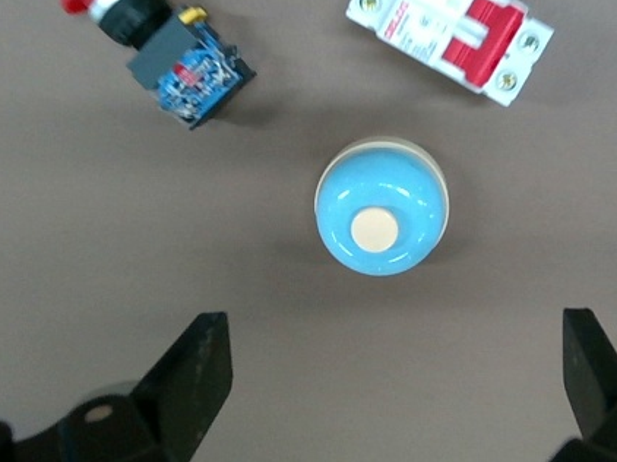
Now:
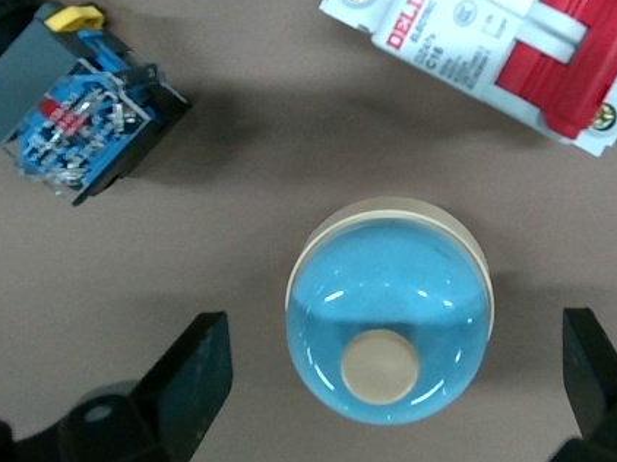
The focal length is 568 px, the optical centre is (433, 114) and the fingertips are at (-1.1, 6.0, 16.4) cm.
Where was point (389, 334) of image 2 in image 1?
[380, 211]
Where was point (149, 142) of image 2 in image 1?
[233, 94]
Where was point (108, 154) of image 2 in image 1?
[213, 99]
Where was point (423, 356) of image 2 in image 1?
[401, 225]
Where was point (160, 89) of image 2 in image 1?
[240, 61]
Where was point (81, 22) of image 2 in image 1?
[196, 18]
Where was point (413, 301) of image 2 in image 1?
[395, 194]
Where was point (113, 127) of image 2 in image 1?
[216, 83]
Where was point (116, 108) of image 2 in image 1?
[219, 71]
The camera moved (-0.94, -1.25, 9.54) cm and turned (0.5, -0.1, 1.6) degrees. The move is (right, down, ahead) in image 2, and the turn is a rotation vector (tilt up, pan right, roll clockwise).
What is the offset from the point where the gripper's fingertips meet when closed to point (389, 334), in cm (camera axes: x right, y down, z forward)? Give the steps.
Match in image 1: (380, 211)
Lens distortion: small
Without the rotation = (380, 211) rotated by (-0.5, 0.1, -1.6) degrees = (384, 218)
Parallax in y = 218 - 334 = -116 px
Pixels from centre = 218 - 114 = 104 px
Depth = (focal length * move down - pixels from centre * move ahead) / parallax = (568 * (-1.25) - 104 * 9.54) / (-116) = (-710 - 992.16) / (-116) = -1702.16 / (-116) = 14.7 cm
Right of the camera = (x - centre x) * depth / focal length = (389 - 433) * 14.7 / 568 = -1.1 cm
Down from the camera = (y - centre y) * depth / focal length = (334 - 114) * 14.7 / 568 = 5.7 cm
From the fingertips = (right, down, depth) - fingertips = (-1.1, 5.7, 14.7) - (-1.1, 6.0, 16.4) = (0.0, -0.3, -1.7) cm
If I closed now, would that point be between the fingertips? yes
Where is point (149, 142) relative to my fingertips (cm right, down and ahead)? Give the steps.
Match in image 1: (233, 94)
Lens distortion: small
Without the rotation = (233, 94) rotated by (-0.5, 0.1, -1.6) degrees = (234, 105)
Parallax in x = 234 - 149 = 85 px
Pixels from centre = 234 - 433 = -199 px
Depth = (focal length * move right - pixels from centre * move ahead) / parallax = (568 * (-0.94) - (-199) * 9.54) / 85 = (-533.92 - (-1898.46)) / 85 = 1364.54 / 85 = 16.1 cm
Right of the camera = (x - centre x) * depth / focal length = (149 - 433) * 16.1 / 568 = -8.1 cm
Down from the camera = (y - centre y) * depth / focal length = (142 - 114) * 16.1 / 568 = 0.8 cm
From the fingertips = (right, down, depth) - fingertips = (-8.1, 0.8, 16.1) - (-1.1, 6.0, 16.4) = (-7.0, -5.2, -0.3) cm
If I closed now, would that point be between the fingertips? no
